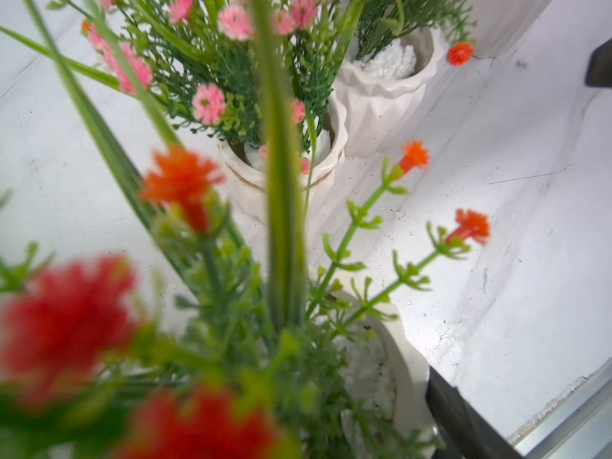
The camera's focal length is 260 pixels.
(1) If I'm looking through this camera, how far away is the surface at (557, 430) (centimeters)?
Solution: 20.9
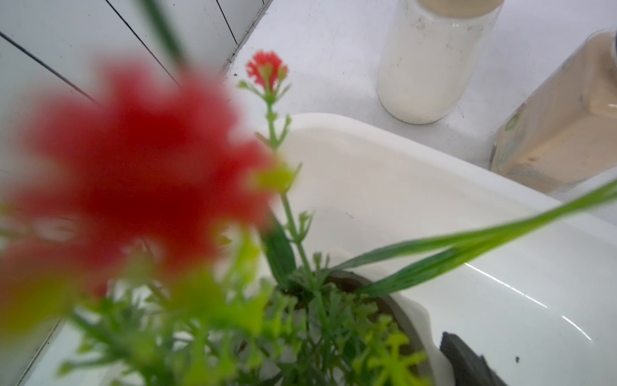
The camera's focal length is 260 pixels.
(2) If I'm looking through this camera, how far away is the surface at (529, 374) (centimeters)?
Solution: 13.6
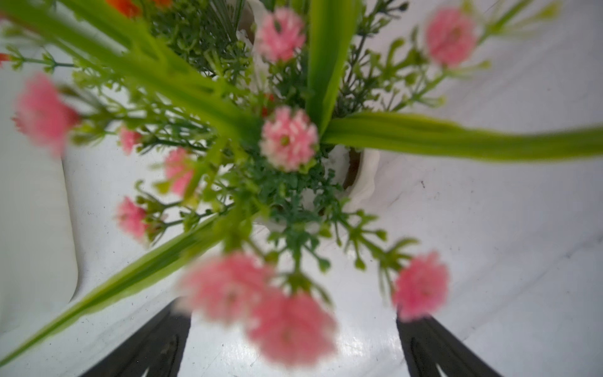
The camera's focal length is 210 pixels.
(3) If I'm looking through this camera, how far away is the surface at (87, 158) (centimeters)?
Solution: 27.3
